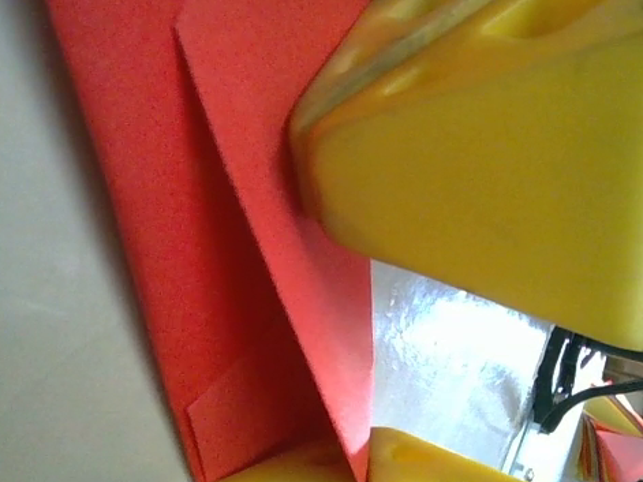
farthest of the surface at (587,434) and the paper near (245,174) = The surface at (587,434)
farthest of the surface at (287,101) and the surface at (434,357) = The surface at (434,357)
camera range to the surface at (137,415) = 6.1 cm
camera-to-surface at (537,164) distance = 5.0 cm
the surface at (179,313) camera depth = 6.2 cm
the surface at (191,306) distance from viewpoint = 6.3 cm
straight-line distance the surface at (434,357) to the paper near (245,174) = 10.0 cm
